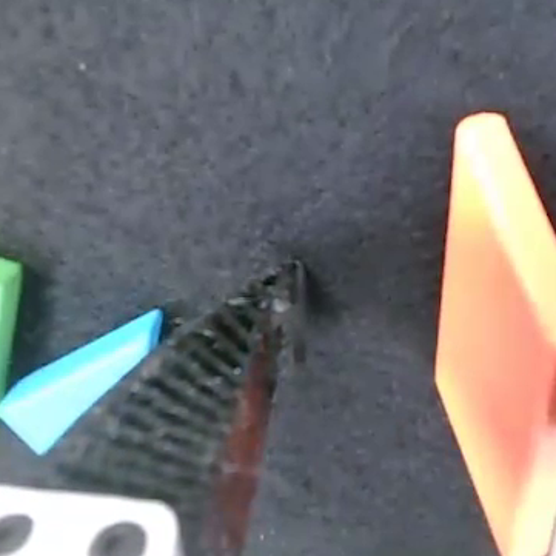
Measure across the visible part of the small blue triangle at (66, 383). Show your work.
Actual span ~ 3.1 cm
Edges: (15, 433), (138, 316)
Apparent span = sqrt((138 - 15)**2 + (433 - 316)**2) = 170 px
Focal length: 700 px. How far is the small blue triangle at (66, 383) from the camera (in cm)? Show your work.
Distance = focal length * actual span / apparent span = 700 * 3.1 / 170 = 12.8 cm
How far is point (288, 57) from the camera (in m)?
0.10
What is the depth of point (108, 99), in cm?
10.8
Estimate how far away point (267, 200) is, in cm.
11.5
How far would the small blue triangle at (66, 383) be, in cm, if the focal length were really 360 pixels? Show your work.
Distance = focal length * actual span / apparent span = 360 * 3.1 / 170 = 6.6 cm
